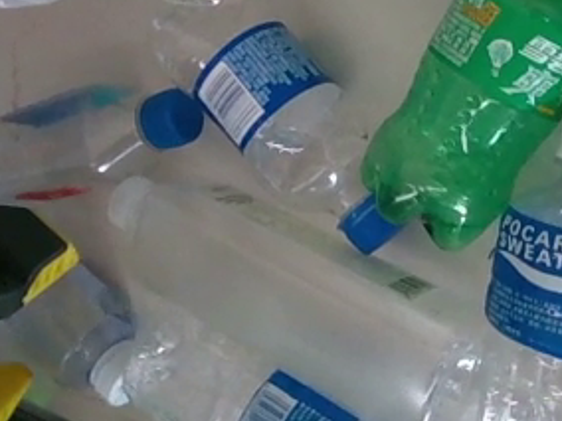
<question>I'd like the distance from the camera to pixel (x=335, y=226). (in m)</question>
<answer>~0.391 metres.</answer>
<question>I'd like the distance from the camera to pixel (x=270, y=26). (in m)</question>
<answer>~0.359 metres.</answer>
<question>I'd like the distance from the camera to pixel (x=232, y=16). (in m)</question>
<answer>~0.361 metres.</answer>
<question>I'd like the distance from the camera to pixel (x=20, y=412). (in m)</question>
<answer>~0.541 metres.</answer>
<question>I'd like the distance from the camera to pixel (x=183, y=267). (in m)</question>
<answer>~0.391 metres.</answer>
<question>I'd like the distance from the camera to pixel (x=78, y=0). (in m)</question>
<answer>~0.484 metres.</answer>
